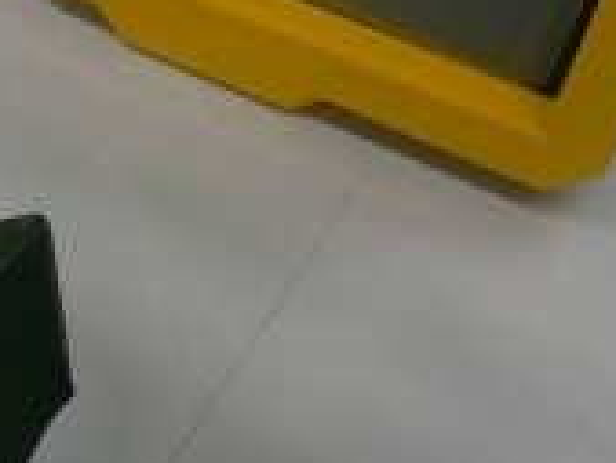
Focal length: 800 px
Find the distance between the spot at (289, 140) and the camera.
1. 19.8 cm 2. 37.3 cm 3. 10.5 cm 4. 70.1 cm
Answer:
1
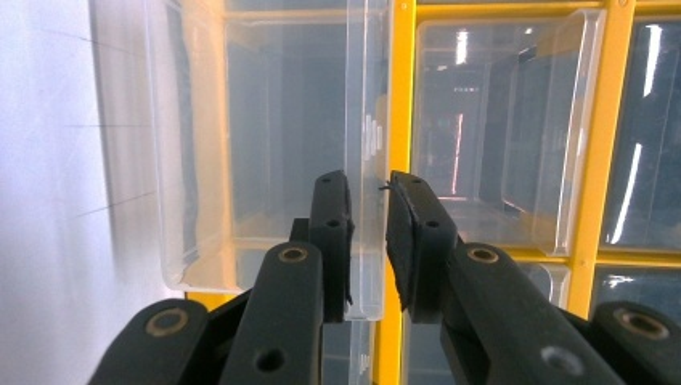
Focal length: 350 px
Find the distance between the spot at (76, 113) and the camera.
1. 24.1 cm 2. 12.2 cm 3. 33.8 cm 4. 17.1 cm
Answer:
2
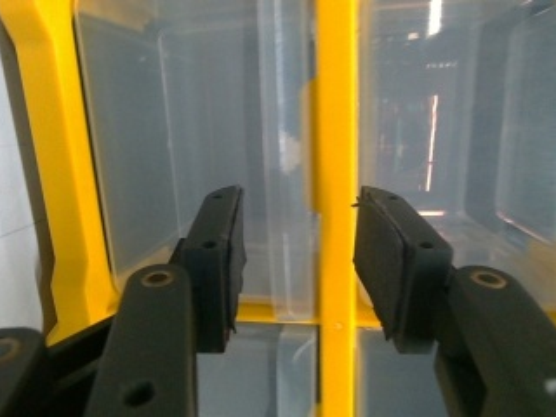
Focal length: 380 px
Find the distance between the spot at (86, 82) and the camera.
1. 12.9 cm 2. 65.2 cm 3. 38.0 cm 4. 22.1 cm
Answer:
1
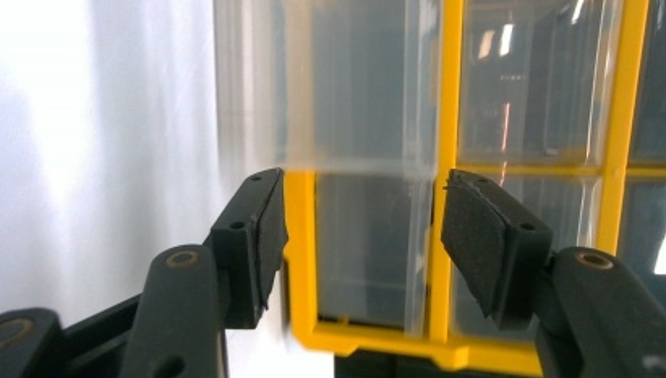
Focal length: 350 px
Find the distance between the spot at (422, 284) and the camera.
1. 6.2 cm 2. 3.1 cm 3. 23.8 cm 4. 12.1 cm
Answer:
3
